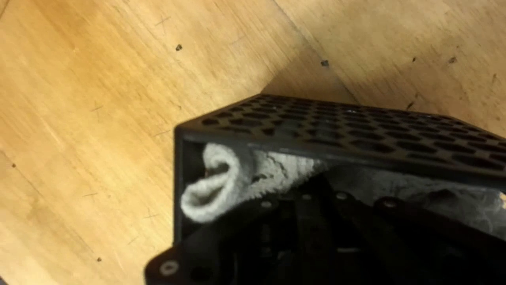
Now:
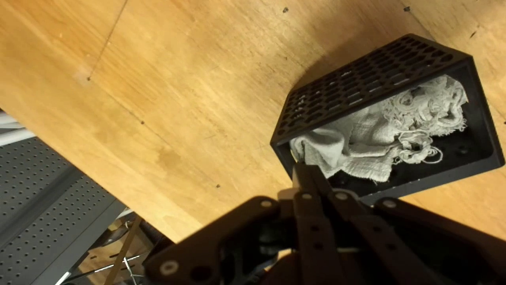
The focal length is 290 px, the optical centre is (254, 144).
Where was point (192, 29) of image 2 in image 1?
[72, 58]
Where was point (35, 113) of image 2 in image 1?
out of view
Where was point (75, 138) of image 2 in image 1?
out of view
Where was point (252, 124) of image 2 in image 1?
[140, 185]
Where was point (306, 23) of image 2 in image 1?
[203, 66]
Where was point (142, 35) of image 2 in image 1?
[16, 59]
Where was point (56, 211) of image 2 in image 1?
out of view
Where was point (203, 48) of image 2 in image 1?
[84, 83]
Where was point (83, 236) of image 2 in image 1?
out of view
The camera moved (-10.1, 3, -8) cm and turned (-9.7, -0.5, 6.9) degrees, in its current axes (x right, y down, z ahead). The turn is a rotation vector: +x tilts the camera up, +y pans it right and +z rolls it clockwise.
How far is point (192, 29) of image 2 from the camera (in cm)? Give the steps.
In image 1: (72, 58)
Lens distortion: small
Without the rotation = (72, 58) rotated by (9.7, 0.5, -6.9) degrees = (52, 26)
Disparity in x = 52 - 192 = -140 px
Pixels from centre = 52 - 254 = -202 px
Depth = (focal length * move right - pixels from centre * move ahead) / disparity = (290 * (-10.1) - (-202) * (-8)) / (-140) = (-2929 - 1616) / (-140) = -4545 / (-140) = 32.5 cm
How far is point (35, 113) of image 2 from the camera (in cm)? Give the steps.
In image 1: out of view, so can't triangulate
Depth ≈ 42.8 cm
